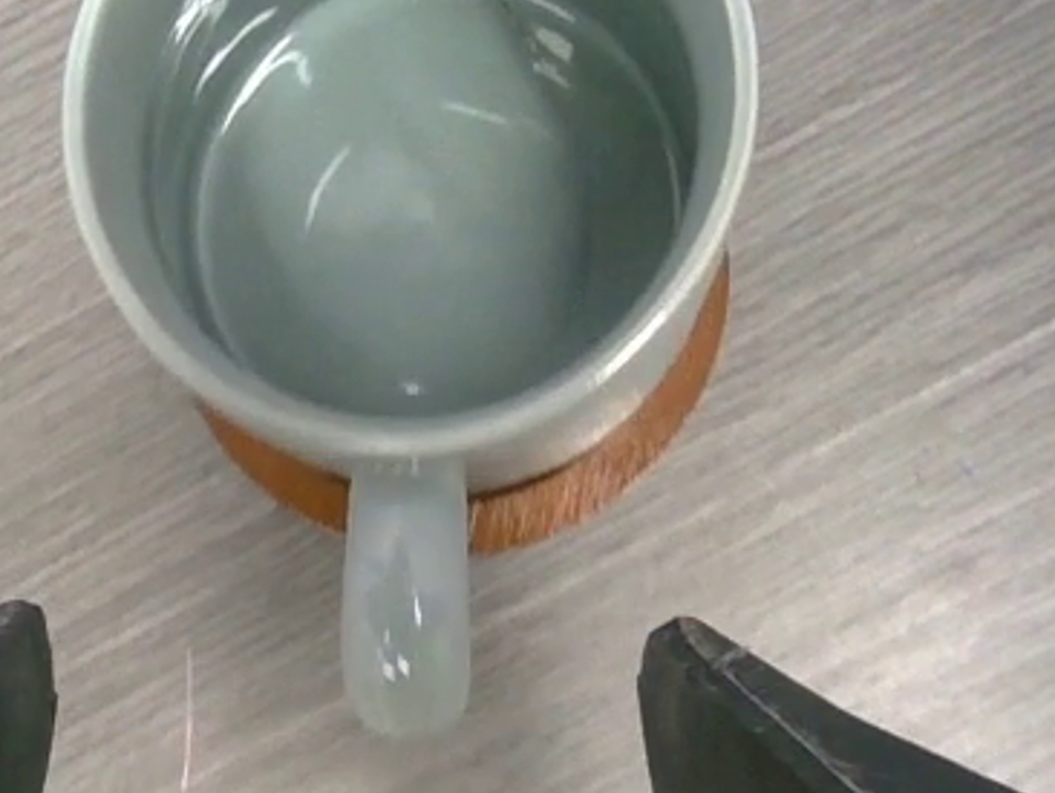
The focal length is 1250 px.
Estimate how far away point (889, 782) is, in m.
0.092
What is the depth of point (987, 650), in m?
0.239
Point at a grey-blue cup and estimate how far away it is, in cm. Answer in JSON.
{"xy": [413, 87], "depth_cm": 19.3}
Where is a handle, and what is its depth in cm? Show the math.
Position in the image: (404, 563)
Edges: (344, 599), (468, 599)
Apparent size = 468 - 344 = 124 px
Physical size ~ 1.7 cm
Depth = focal length * physical size / apparent size = 1250 * 1.7 / 124 = 17.1 cm
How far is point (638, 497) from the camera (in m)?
0.248
